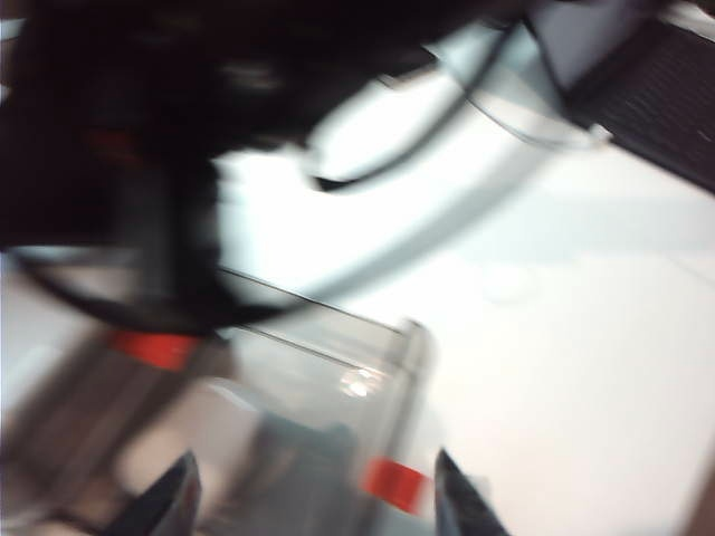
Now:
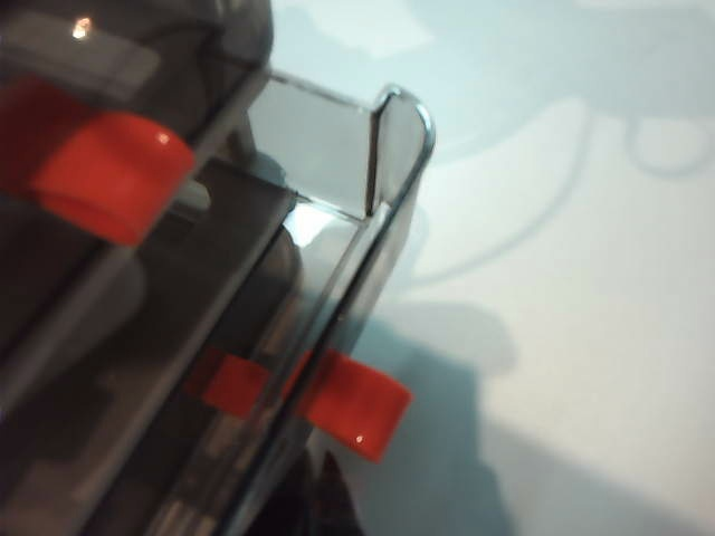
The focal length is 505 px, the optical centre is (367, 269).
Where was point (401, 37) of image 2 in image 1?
[311, 199]
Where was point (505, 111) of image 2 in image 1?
[377, 253]
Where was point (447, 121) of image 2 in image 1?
[338, 260]
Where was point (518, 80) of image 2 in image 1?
[388, 232]
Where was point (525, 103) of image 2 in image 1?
[390, 248]
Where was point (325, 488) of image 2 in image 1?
on the gripper
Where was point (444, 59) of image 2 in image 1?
[339, 216]
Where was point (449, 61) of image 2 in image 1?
[343, 218]
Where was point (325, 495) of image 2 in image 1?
on the gripper
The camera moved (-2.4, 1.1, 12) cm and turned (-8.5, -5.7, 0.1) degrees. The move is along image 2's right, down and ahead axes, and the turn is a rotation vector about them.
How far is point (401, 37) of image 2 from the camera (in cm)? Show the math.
Same point in image 1: (311, 199)
Lens distortion: small
Without the rotation = (311, 199) rotated by (8.5, 5.7, -0.1) degrees = (360, 121)
Shift in y = 121 - 37 = 84 px
Pixels from centre = 121 - 269 = -148 px
Depth = (focal length × move down - pixels from centre × move ahead) / shift = (505 × 1.1 - (-148) × 12) / 84 = (555.5 - (-1776)) / 84 = 2331.5 / 84 = 27.8 cm
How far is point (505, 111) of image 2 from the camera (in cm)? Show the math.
Same point in image 1: (377, 253)
Lens distortion: small
Without the rotation = (377, 253) rotated by (8.5, 5.7, -0.1) degrees = (428, 177)
Shift in x = 428 - 505 = -77 px
Pixels from centre = 428 - 367 = 61 px
Depth = (focal length × move right - pixels from centre × move ahead) / shift = (505 × (-2.4) - 61 × 12) / (-77) = (-1212 - 732) / (-77) = -1944 / (-77) = 25.2 cm
